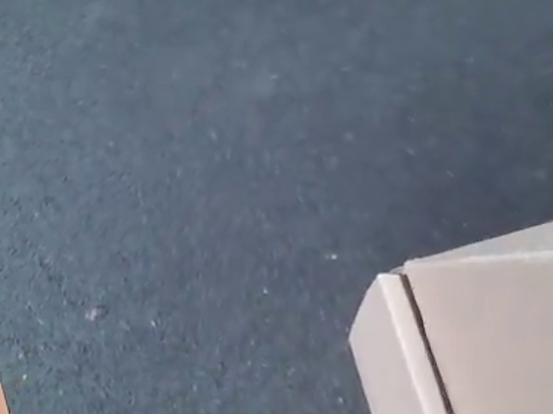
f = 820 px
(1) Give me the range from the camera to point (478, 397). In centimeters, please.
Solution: about 20.2 centimeters
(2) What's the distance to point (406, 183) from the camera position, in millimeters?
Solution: about 320 millimeters
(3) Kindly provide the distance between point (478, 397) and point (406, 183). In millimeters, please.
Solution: about 132 millimeters
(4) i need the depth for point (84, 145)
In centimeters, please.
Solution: about 32.2 centimeters
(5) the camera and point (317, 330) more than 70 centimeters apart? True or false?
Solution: false
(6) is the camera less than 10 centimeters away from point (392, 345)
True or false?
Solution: false
